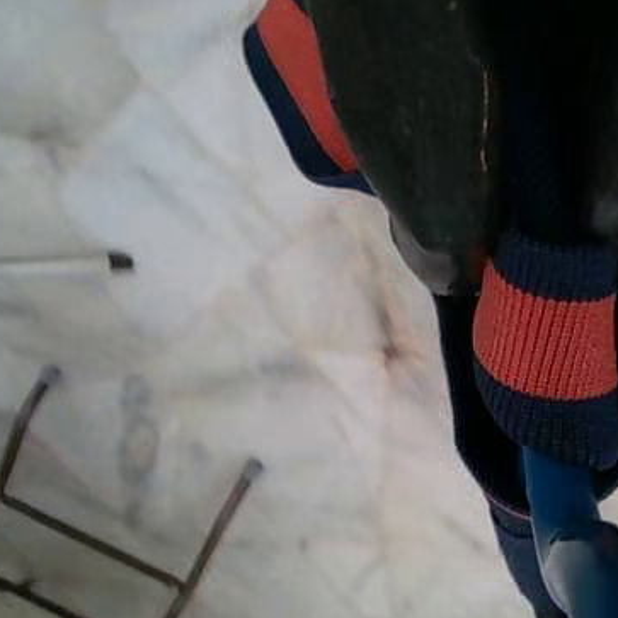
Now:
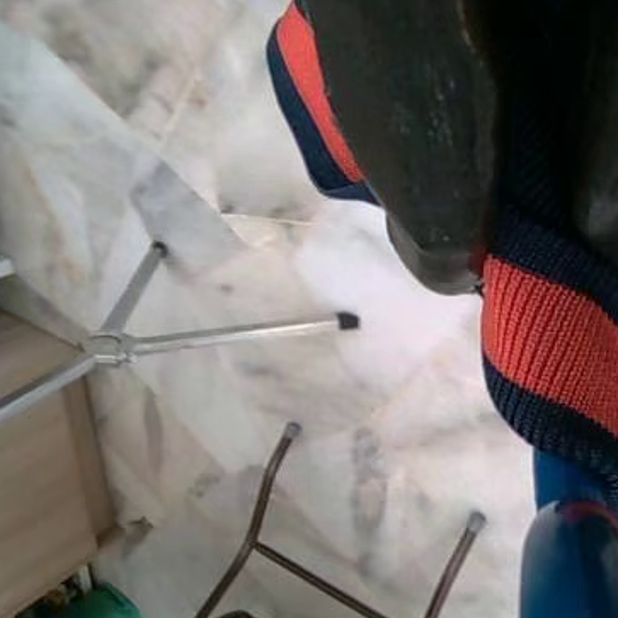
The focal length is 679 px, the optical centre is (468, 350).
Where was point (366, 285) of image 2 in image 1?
[145, 225]
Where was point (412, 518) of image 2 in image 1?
[186, 467]
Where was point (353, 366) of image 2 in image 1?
[125, 310]
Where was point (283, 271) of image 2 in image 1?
[45, 201]
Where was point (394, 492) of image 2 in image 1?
[167, 441]
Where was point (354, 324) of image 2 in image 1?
[128, 265]
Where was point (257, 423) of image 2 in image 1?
[8, 366]
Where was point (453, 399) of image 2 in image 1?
[235, 348]
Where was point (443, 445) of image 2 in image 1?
[221, 394]
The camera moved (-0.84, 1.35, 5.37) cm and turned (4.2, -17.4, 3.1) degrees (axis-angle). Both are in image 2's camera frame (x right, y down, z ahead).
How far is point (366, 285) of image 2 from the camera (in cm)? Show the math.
Match in image 1: (145, 225)
Lens distortion: small
Corrected for the turn = (145, 225) rotated by (-4.2, 17.4, -3.1) degrees = (370, 296)
Parallax in y = 296 - 285 = 11 px
Pixels from centre = 296 - 350 = -54 px
Depth = (focal length × move down - pixels from centre × move ahead) / parallax = (679 × 1.35 - (-54) × 5.37) / 11 = (916.65 - (-289.98)) / 11 = 1206.63 / 11 = 109.7 cm
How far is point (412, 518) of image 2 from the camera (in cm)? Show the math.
Match in image 1: (186, 467)
Lens distortion: small
Corrected for the turn = (186, 467) rotated by (-4.2, 17.4, -3.1) degrees = (412, 518)
Parallax in x = 412 - 412 = 0 px, too small to triangulate
Estimated depth ≈ 124.3 cm
